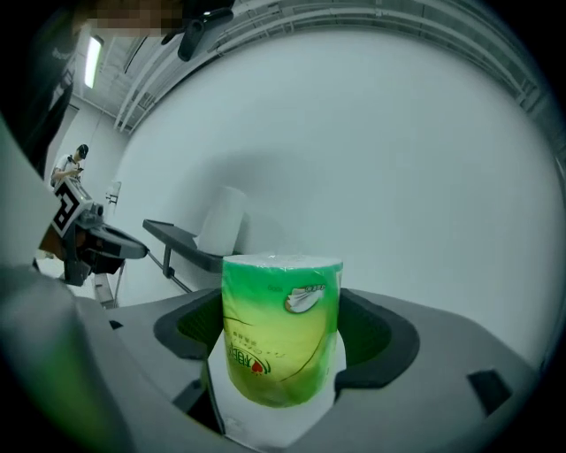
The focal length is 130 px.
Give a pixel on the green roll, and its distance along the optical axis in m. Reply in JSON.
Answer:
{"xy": [281, 328], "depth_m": 0.053}

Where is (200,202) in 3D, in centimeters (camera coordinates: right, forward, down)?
(-20.2, 30.5, -5.4)

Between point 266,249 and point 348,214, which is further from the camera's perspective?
point 266,249

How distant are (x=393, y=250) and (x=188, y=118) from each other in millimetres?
861

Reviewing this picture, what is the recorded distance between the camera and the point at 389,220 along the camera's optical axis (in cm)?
17.1

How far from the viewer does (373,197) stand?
183 mm

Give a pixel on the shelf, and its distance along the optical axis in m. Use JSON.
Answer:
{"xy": [181, 240], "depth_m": 0.189}

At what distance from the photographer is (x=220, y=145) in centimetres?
31.8

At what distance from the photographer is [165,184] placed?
15.63 inches

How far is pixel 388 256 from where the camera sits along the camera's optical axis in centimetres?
16.4

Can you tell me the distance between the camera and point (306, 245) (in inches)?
8.19

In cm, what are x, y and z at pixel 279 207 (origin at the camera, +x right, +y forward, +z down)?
(-0.1, 23.3, -2.8)

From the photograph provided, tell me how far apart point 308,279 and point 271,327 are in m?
0.03

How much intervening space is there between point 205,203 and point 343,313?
0.33 meters

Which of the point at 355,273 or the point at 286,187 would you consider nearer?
the point at 355,273

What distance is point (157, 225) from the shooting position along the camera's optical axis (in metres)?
0.24

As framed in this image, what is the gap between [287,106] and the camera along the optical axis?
26.9 centimetres

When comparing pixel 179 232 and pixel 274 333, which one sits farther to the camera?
pixel 179 232

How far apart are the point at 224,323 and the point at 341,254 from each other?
0.18 m
